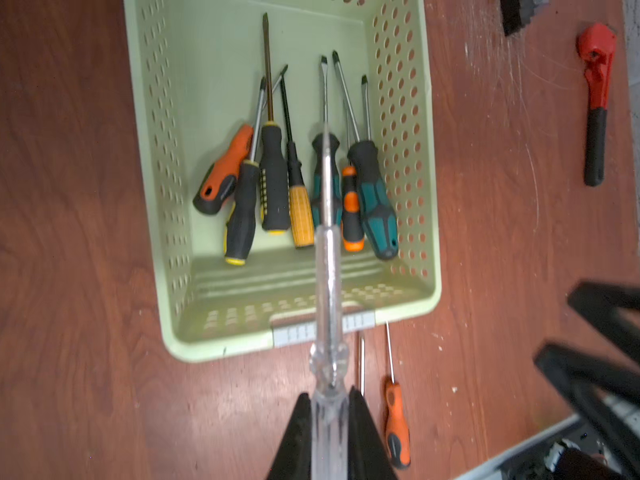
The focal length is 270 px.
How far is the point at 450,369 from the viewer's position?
331mm

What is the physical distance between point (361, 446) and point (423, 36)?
278 millimetres

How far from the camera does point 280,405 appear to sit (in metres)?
0.273

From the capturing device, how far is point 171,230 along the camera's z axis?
0.197m

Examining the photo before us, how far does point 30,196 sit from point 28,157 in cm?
2.9

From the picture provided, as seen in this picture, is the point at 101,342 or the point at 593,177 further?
the point at 593,177

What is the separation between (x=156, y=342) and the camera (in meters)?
0.244

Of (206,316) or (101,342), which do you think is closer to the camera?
(206,316)

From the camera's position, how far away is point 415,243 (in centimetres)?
25.1

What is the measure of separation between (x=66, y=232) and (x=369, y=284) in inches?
10.50

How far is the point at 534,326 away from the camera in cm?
37.3

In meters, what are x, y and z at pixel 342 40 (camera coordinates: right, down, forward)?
(0.025, -0.201, 0.291)

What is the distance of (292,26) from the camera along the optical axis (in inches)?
10.82

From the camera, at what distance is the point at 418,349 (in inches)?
12.50

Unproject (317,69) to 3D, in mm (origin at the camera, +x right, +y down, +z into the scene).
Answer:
(-2, -167, 282)

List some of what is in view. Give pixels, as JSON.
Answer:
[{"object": "clear screwdriver", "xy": [328, 270]}]

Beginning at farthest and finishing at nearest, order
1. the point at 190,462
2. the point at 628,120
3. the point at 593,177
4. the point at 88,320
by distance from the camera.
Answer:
the point at 628,120
the point at 593,177
the point at 190,462
the point at 88,320

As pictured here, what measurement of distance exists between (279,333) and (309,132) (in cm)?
18.8
